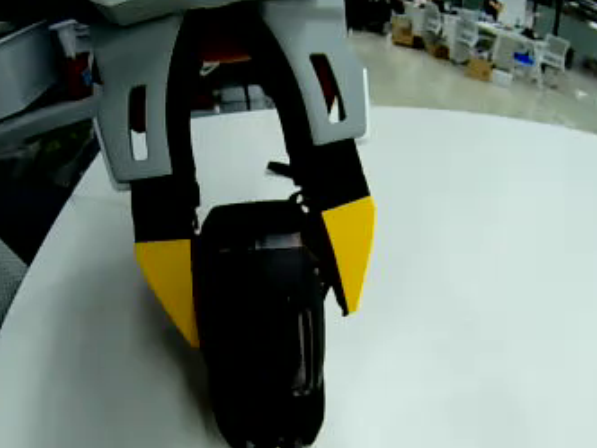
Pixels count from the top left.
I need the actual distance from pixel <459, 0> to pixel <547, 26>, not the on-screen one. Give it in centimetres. Around 129.9 centimeters
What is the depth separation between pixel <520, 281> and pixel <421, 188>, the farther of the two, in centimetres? Around 9.9 centimeters
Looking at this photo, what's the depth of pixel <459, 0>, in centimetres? Around 436.2 centimeters
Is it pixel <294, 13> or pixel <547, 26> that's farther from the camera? Pixel <547, 26>
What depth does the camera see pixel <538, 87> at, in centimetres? Around 373.1 centimeters
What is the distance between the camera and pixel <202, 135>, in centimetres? Around 44.8 centimeters
